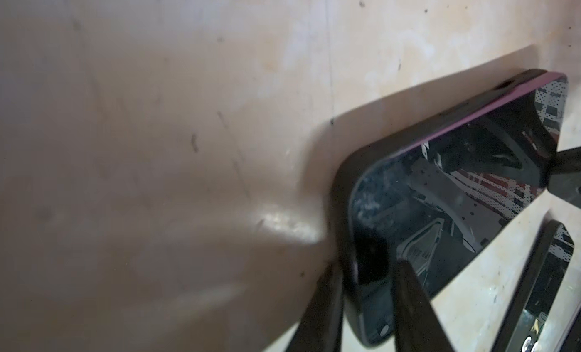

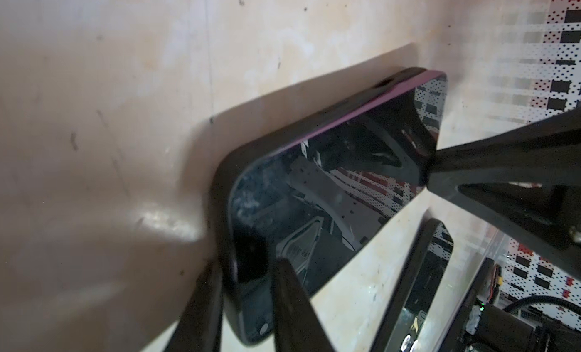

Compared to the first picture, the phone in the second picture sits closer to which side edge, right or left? left
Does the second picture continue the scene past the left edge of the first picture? no
